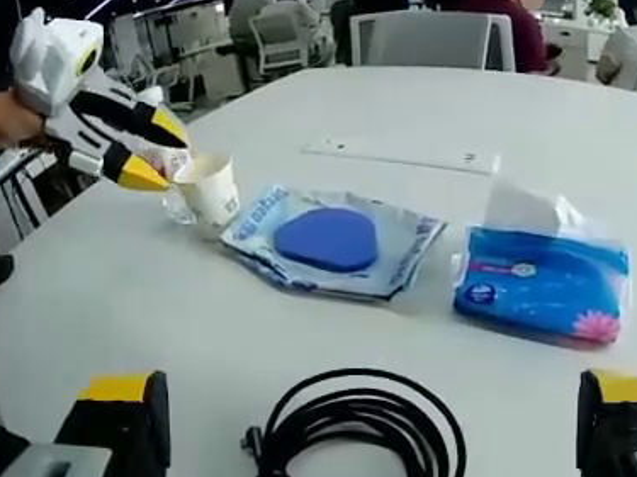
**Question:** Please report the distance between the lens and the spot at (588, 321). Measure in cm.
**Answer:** 20.2

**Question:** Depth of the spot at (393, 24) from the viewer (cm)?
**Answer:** 111.1

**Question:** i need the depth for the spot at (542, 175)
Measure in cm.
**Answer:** 39.1

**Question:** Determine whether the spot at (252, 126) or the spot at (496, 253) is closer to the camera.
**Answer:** spot at (496, 253)

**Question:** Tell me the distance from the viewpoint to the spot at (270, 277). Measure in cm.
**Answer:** 33.7

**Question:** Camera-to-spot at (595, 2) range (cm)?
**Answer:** 198.8

